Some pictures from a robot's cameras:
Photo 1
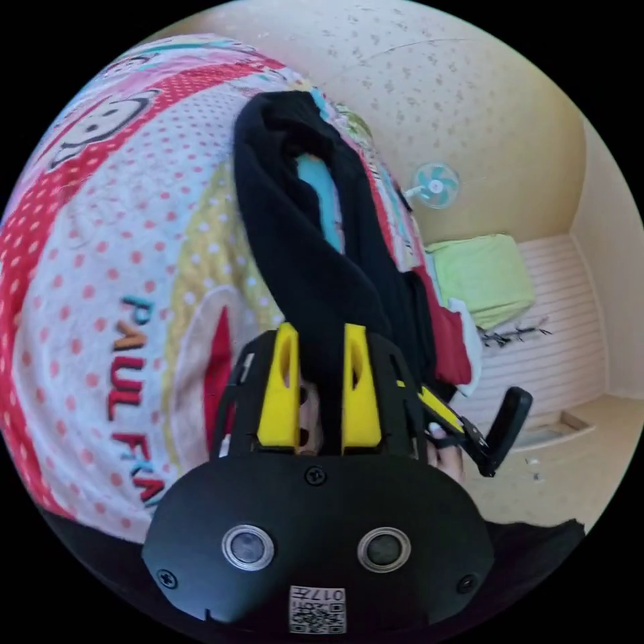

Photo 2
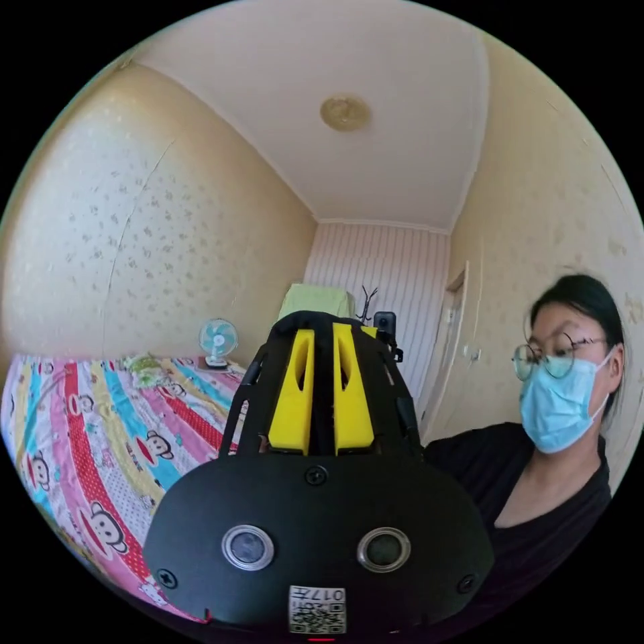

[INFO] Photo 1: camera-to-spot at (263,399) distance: 74 millimeters
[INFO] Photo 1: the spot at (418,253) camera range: 964 millimeters
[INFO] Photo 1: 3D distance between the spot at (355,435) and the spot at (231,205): 209 millimeters
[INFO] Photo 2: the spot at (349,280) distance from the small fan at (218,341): 1836 millimeters
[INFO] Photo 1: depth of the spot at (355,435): 63 millimeters
